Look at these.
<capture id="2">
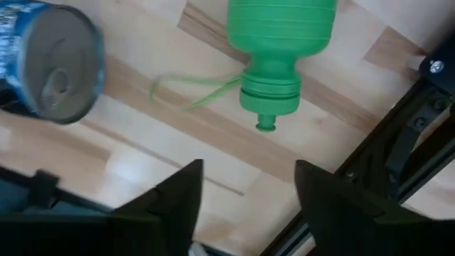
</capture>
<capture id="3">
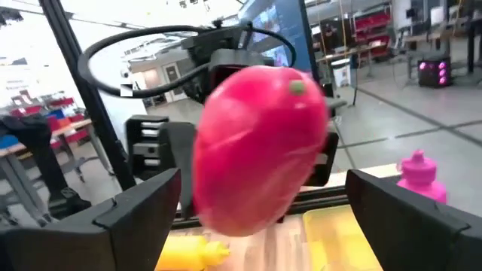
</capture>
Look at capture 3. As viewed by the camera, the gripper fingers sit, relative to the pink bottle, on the left.
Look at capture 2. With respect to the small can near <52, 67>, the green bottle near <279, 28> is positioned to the right in the frame.
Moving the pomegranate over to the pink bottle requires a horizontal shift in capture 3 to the right.
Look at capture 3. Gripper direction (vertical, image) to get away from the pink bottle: up.
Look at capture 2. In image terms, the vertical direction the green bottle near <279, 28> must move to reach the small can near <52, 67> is down.
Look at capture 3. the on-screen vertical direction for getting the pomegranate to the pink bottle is down
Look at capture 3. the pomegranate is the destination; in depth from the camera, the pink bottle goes closer
